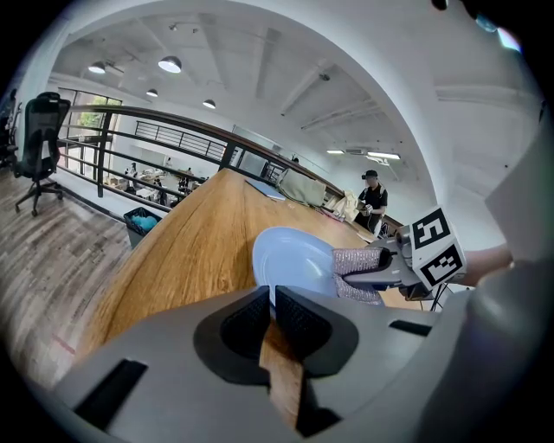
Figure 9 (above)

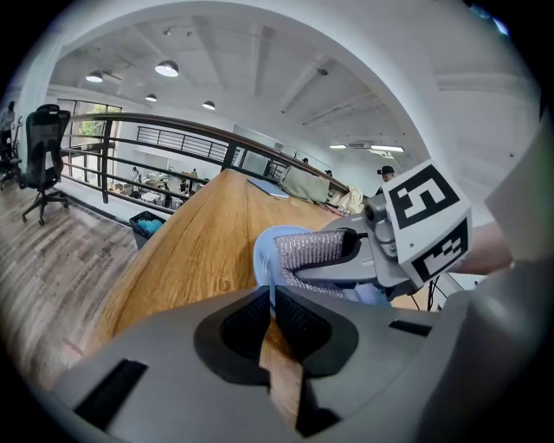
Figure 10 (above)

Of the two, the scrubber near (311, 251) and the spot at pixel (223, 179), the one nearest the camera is the scrubber near (311, 251).
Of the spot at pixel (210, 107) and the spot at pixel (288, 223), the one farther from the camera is the spot at pixel (210, 107).
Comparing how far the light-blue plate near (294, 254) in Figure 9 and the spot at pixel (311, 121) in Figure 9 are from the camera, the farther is the spot at pixel (311, 121) in Figure 9.
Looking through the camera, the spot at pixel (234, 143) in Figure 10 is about 0.83 m away.
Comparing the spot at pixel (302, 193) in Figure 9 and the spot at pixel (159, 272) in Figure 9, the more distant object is the spot at pixel (302, 193) in Figure 9.
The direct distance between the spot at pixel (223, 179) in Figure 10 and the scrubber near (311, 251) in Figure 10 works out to 0.50 m.
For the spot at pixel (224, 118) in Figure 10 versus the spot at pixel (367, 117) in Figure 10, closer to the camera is the spot at pixel (367, 117) in Figure 10.
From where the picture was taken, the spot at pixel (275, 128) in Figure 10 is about 4.79 m away.
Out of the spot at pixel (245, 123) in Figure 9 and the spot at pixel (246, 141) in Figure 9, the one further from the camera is the spot at pixel (245, 123) in Figure 9.
